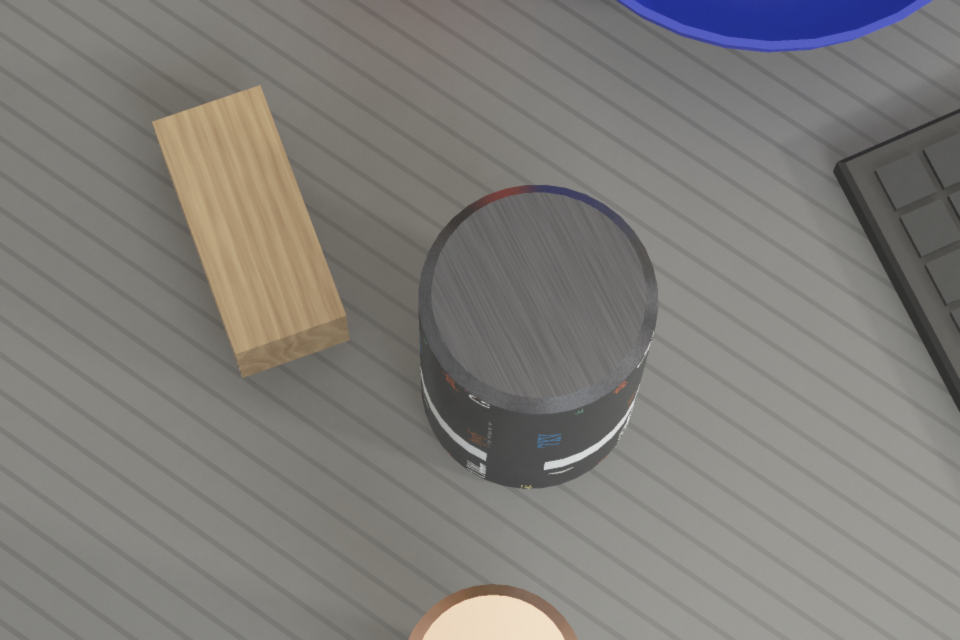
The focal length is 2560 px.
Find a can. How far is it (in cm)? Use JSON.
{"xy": [534, 334], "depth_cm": 78.0}
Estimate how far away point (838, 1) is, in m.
0.917
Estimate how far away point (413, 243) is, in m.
0.904
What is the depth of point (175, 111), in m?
0.917
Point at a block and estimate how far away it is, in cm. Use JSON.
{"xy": [252, 231], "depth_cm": 87.3}
